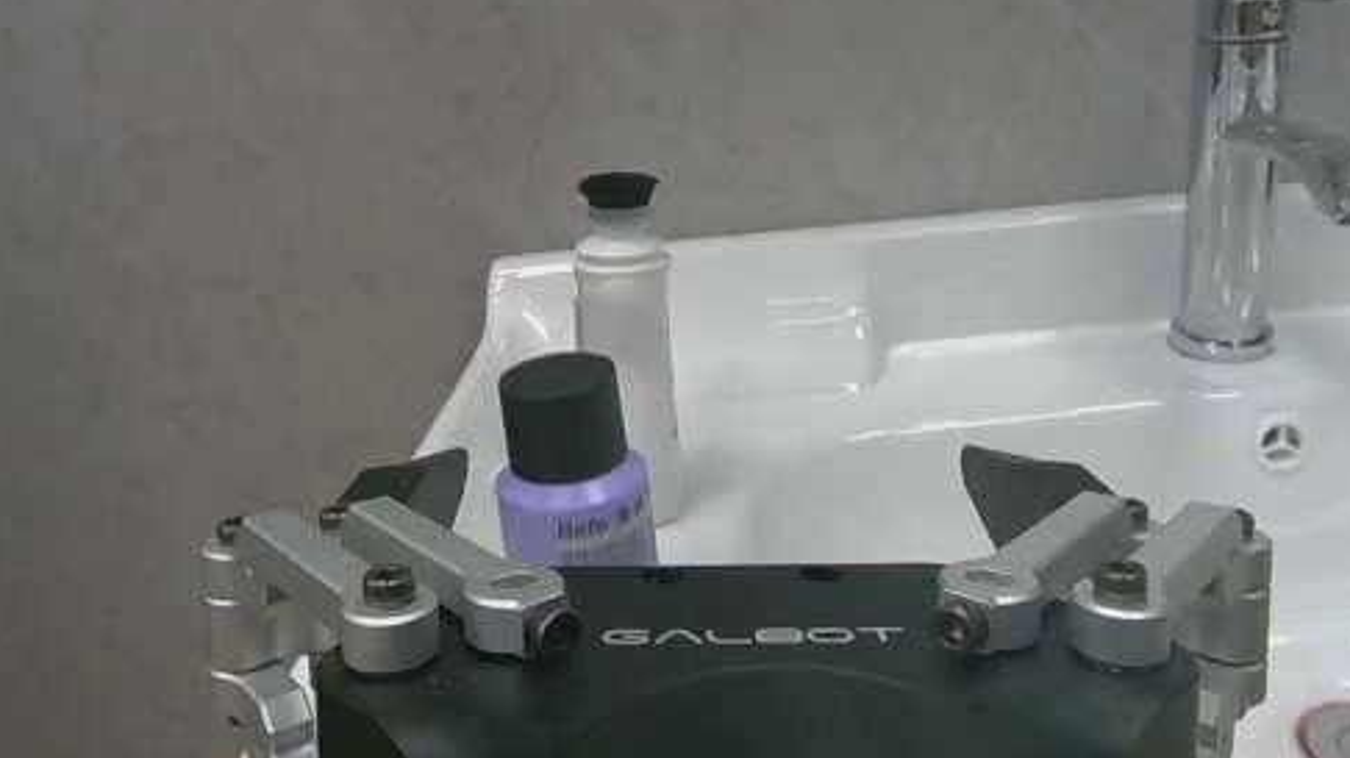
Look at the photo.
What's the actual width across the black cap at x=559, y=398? To grasp the black cap at x=559, y=398, the gripper must open about 3.1cm.
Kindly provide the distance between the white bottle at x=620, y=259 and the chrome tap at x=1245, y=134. The chrome tap at x=1245, y=134 lies at a distance from the white bottle at x=620, y=259 of about 31.5cm.
